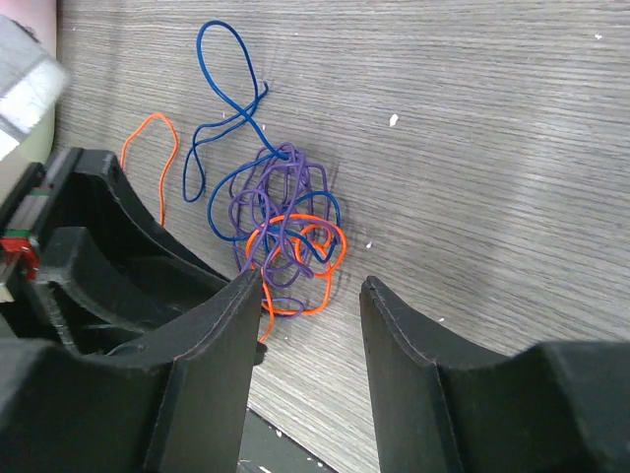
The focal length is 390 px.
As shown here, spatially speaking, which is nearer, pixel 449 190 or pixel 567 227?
pixel 567 227

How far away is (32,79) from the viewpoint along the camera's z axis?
0.103m

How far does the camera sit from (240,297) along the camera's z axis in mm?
115

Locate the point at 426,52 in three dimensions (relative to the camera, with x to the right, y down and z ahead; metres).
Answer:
(0.050, -0.083, 0.173)

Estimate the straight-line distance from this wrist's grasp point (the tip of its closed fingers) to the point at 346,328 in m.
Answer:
0.066

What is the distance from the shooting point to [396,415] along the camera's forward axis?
0.084m

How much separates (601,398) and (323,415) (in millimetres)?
204

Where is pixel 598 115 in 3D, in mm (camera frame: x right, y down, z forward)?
(105, -45, 141)

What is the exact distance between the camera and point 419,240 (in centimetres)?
18.0

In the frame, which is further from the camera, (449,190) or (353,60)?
(353,60)

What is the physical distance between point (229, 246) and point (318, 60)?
0.122 meters

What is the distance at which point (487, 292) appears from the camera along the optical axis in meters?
0.166

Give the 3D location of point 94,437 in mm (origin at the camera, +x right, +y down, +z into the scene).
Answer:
(-26, 24, 45)

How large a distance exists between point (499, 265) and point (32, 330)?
0.618 ft

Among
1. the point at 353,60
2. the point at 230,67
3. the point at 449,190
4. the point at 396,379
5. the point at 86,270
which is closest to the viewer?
the point at 396,379

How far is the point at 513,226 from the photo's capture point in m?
0.159

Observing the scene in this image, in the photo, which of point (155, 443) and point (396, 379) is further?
point (396, 379)

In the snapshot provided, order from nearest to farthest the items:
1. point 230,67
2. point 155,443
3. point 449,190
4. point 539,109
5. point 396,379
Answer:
point 155,443 < point 396,379 < point 539,109 < point 449,190 < point 230,67

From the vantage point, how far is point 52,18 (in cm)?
33.1

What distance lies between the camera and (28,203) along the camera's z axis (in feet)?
0.450

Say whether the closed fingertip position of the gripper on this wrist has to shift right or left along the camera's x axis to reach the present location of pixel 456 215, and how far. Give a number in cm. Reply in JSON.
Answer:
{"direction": "right", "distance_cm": 6.5}

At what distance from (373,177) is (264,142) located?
0.228ft

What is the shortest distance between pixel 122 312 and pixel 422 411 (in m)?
0.122

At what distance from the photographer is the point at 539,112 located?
151 mm

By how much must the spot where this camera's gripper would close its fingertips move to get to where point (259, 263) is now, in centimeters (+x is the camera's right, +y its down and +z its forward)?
(-3.2, -0.2, 8.3)

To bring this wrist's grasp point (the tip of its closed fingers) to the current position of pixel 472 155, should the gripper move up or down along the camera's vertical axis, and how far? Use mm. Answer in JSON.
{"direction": "up", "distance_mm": 53}

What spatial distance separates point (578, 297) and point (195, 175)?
0.224 meters
